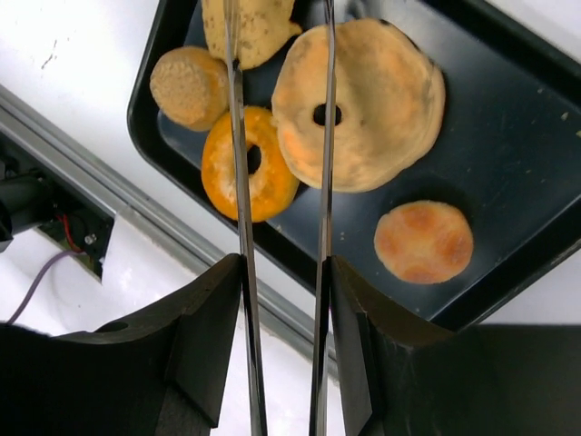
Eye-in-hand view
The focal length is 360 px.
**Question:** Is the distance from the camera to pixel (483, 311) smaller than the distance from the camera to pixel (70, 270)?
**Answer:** Yep.

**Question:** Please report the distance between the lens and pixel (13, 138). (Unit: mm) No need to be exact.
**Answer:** Pixel (13, 138) sits about 412 mm away.

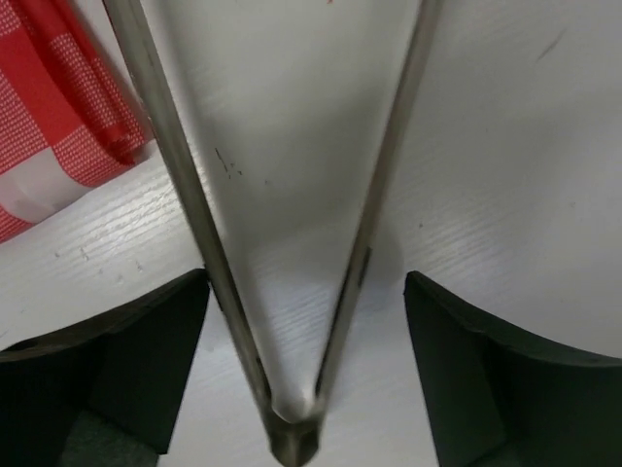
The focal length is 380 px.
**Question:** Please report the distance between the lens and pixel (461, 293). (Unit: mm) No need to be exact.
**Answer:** Pixel (461, 293) sits about 159 mm away.

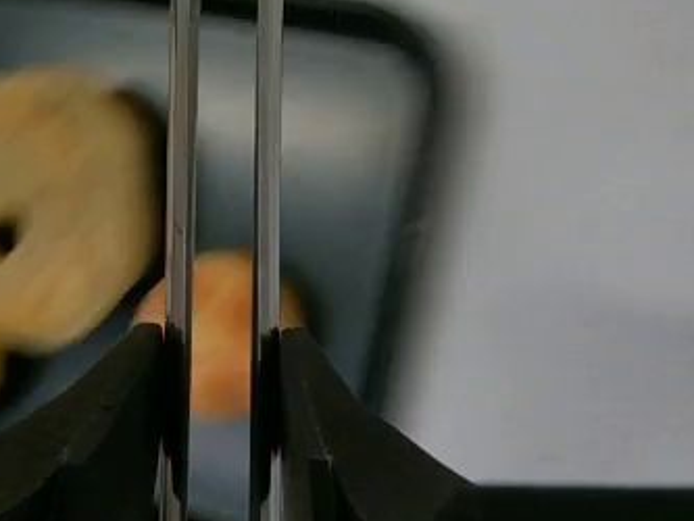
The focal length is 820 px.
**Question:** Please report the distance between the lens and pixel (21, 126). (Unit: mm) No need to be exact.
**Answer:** Pixel (21, 126) sits about 301 mm away.

